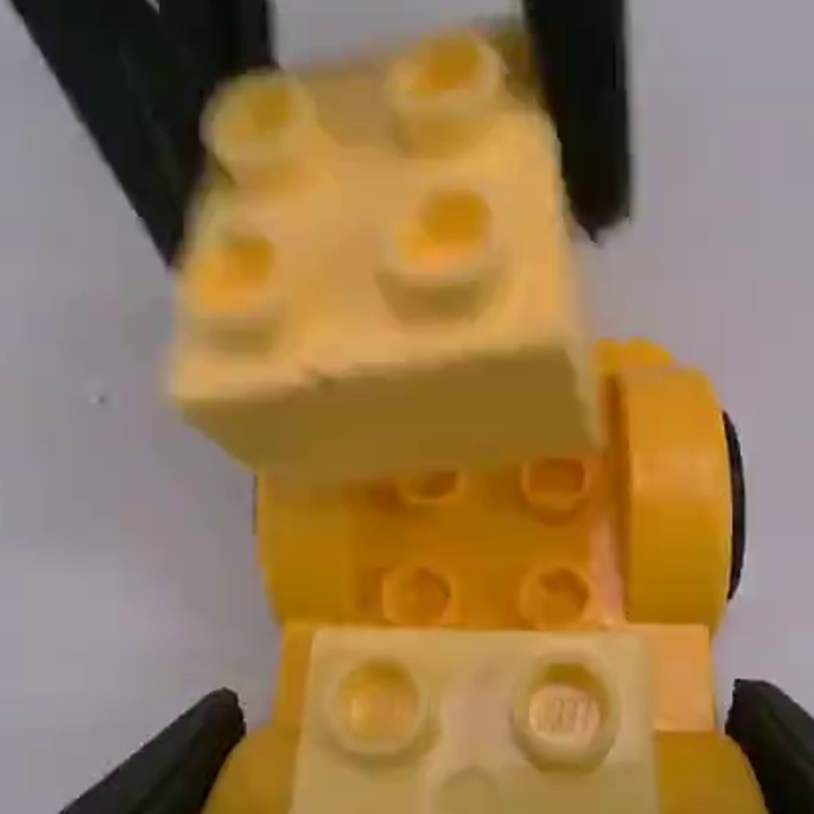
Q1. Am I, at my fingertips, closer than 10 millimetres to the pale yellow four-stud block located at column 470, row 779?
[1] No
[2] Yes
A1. 1

